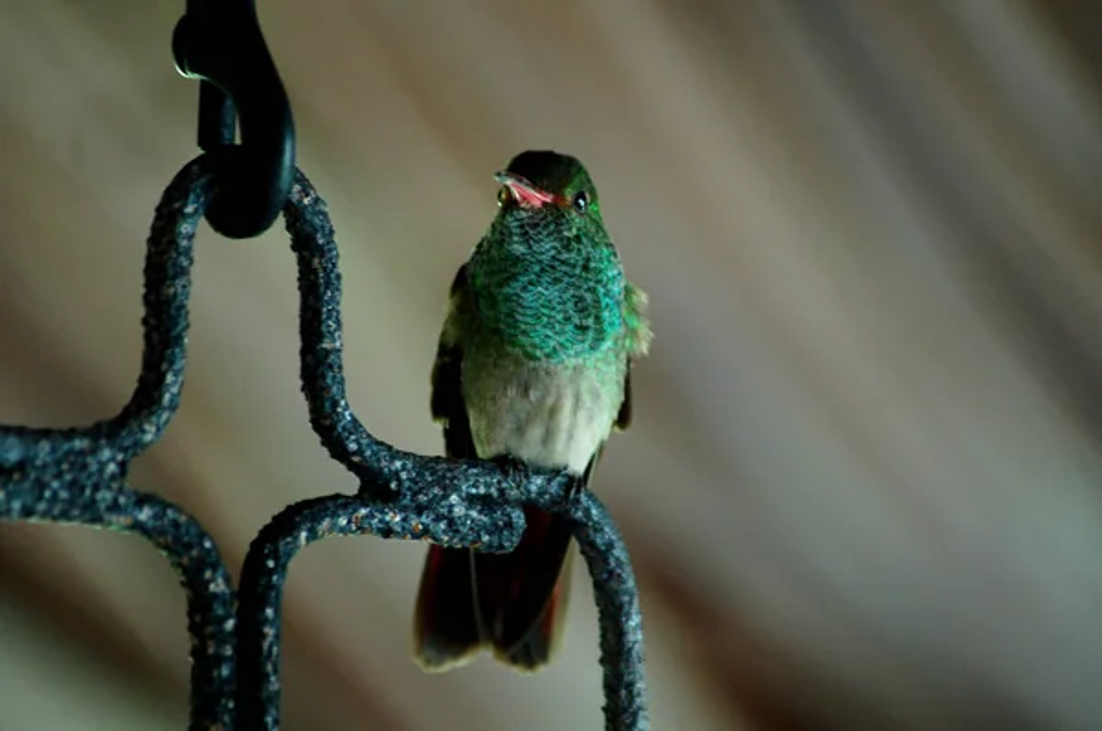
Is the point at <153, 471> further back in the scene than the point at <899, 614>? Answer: nope
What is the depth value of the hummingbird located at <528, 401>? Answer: 23.1 cm, roughly.
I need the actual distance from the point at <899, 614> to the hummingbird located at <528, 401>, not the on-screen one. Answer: Roughly 10.3 cm in a straight line.
